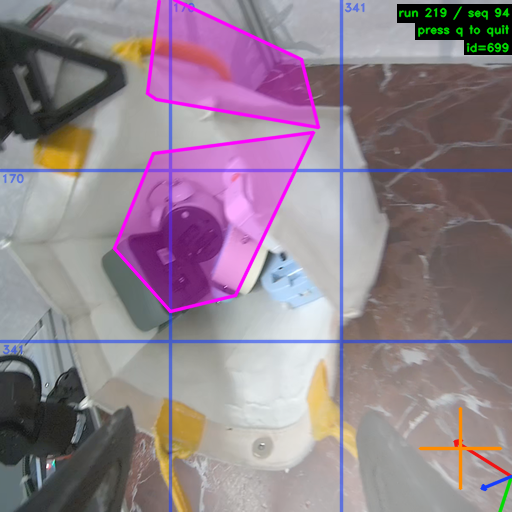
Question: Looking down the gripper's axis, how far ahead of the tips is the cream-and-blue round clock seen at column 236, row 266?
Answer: 22.5 centimeters

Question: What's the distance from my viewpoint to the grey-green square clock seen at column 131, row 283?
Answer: 29.2 centimeters

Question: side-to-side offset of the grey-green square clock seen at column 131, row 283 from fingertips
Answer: 11.6 centimeters to the left

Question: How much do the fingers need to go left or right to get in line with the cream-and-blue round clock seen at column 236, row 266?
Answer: 1.0 centimeters to the left

